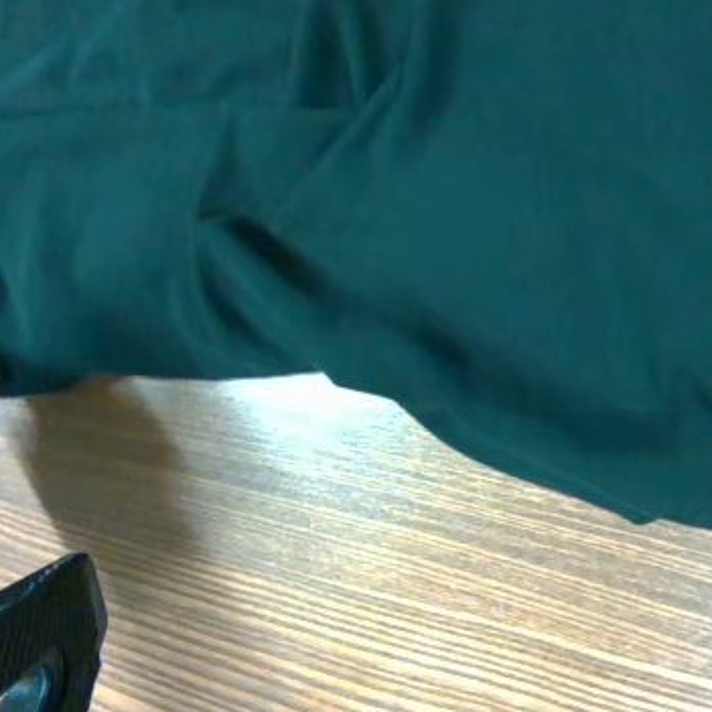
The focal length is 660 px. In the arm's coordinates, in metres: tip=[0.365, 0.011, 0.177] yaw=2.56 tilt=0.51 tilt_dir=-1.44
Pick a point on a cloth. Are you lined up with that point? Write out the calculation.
Cloth: pixel (506, 199)
Spot straight below the gripper: (589, 417)
Gap right in the picture ≈ -0.036 m
Gap up in the picture ≈ 0.089 m
Picture right, in the arm's axes = (cos(yaw), sin(yaw)) = (cos(2.56), sin(2.56)) = (-0.836, 0.549)
Picture up, in the arm's axes = (-sin(yaw), cos(yaw)) = (-0.549, -0.836)
Move = gap right × picture right + gap up × picture up = -0.036 × (-0.836, 0.549) + 0.089 × (-0.549, -0.836) = (-0.019, -0.094) m
Goal = tip + move = (0.365, 0.011) + (-0.019, -0.094) = (0.346, -0.083) m
Distance to move = √((-0.019)² + (-0.094)²) = 0.096 m
Lined up (within 0.02 m)? 0.096 ≥ 0.02, so no
